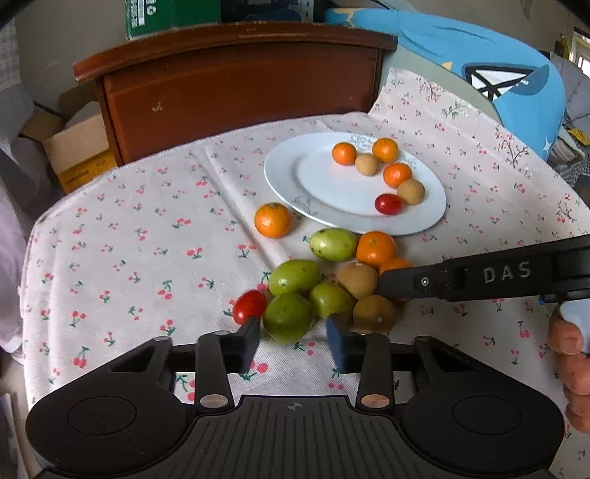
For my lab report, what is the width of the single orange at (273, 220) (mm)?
33 mm

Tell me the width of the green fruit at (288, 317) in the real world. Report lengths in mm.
32 mm

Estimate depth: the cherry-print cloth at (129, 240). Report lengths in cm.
22.5 cm

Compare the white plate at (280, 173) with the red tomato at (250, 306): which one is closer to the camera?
the red tomato

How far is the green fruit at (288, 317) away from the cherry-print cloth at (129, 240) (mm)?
174 mm

